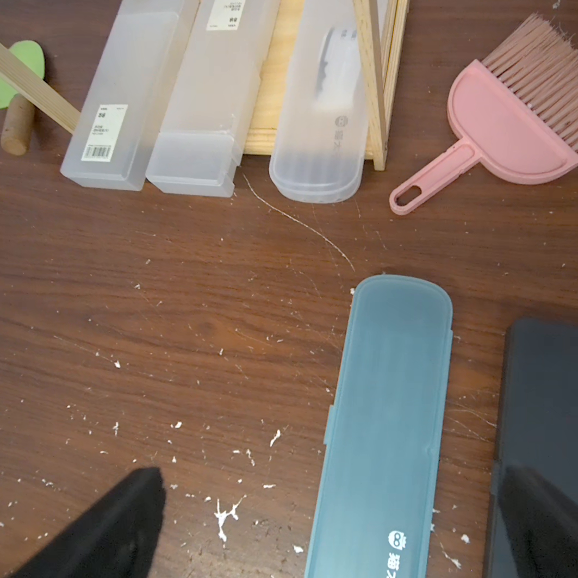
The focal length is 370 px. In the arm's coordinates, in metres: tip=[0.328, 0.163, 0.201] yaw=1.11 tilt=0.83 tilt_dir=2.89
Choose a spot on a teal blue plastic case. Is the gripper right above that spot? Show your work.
Teal blue plastic case: pixel (371, 526)
Going straight down, the gripper lands at: (368, 448)
Gap right in the picture ≈ 0.001 m
Gap up in the picture ≈ -0.044 m
Picture right, in the arm's axes = (cos(yaw), sin(yaw)) = (cos(1.11), sin(1.11)) = (0.445, 0.896)
Picture up, in the arm's axes = (-sin(yaw), cos(yaw)) = (-0.896, 0.445)
Move = gap right * picture right + gap up * picture up = 0.001 * (0.445, 0.896) + (-0.044) * (-0.896, 0.445) = (0.040, -0.019) m
New position = tip + move = (0.328, 0.163) + (0.040, -0.019) = (0.368, 0.144) m
Length of the move = sqrt(0.040^2 + (-0.019)^2) = 0.044 m
Lined up (within 0.02 m)? 0.044 >= 0.02, so no
